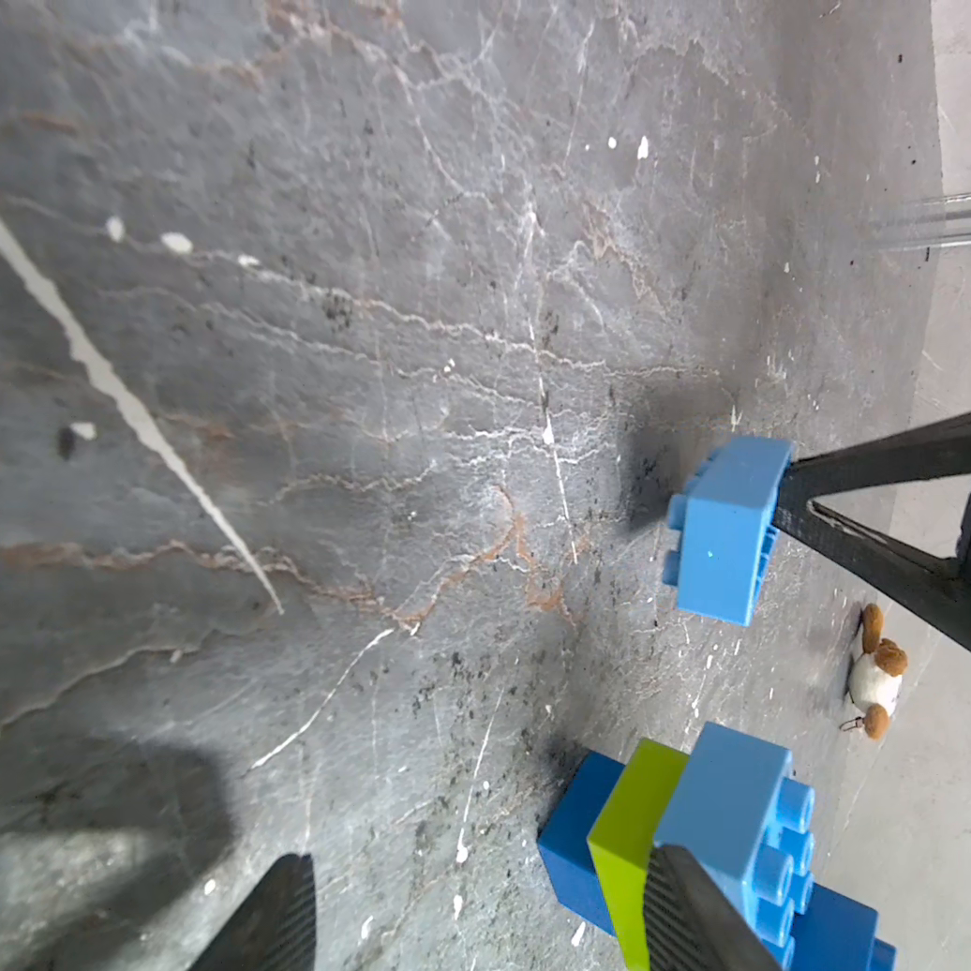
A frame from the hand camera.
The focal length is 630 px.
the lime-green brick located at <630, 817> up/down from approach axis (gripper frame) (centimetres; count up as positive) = -4.0
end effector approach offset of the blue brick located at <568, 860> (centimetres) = 5.2
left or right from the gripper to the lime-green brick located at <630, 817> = right
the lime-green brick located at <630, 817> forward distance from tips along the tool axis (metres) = 0.047
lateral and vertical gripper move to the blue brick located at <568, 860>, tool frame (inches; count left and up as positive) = (-0.9, -2.4)
